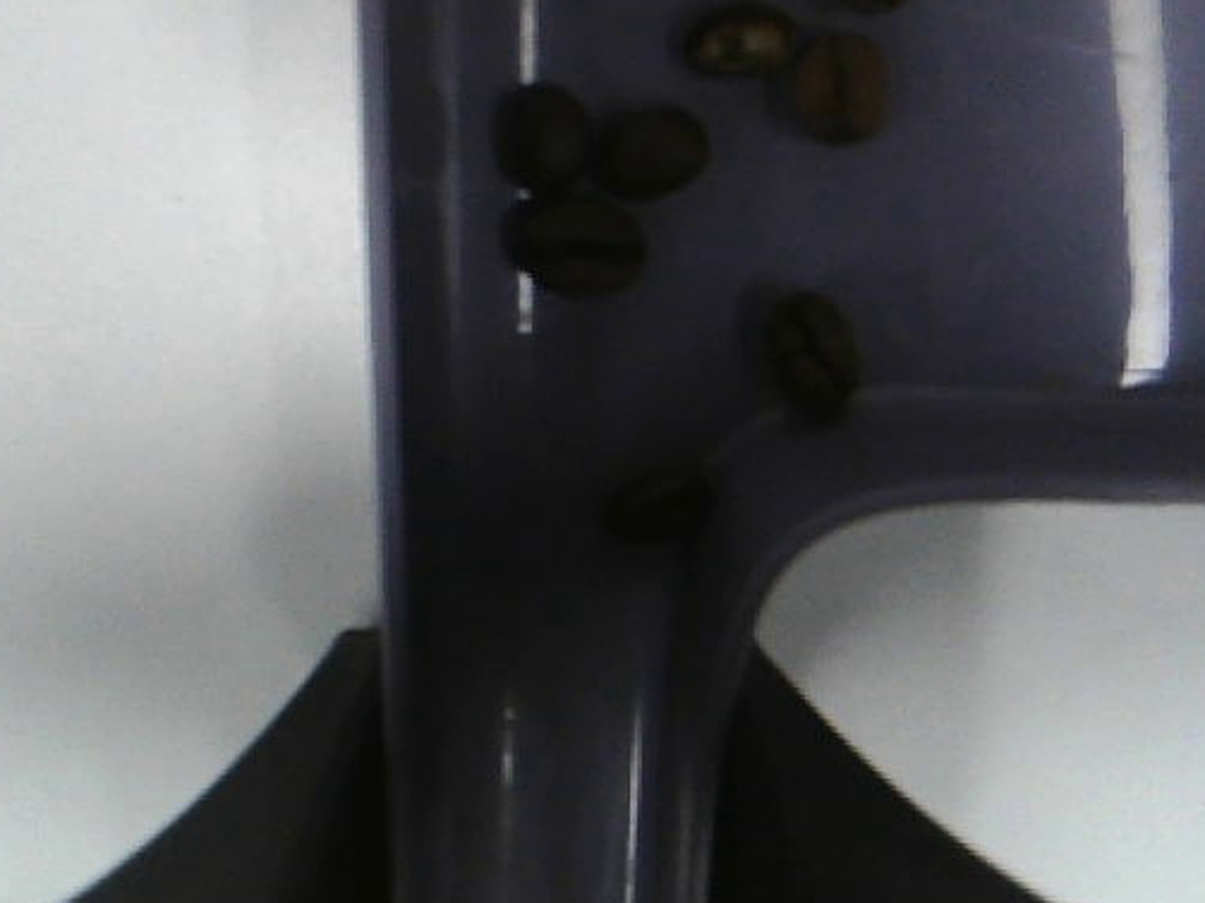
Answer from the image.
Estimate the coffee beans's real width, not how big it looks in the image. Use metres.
0.012 m
